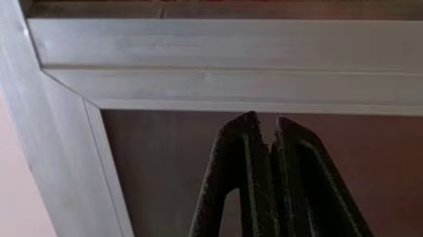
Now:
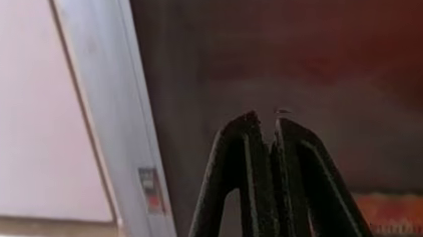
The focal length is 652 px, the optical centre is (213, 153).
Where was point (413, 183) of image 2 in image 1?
out of view
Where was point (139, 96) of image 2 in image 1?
out of view
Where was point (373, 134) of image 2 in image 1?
out of view
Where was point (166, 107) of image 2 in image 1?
out of view
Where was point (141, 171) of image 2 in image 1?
out of view
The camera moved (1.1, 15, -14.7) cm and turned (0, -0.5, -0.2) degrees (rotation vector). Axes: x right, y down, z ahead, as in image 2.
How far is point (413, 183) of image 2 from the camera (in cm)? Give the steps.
In image 1: out of view, so can't triangulate
Estimated depth ~ 76.8 cm
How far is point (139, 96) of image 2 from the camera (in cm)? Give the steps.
In image 1: out of view, so can't triangulate
Estimated depth ~ 72.6 cm
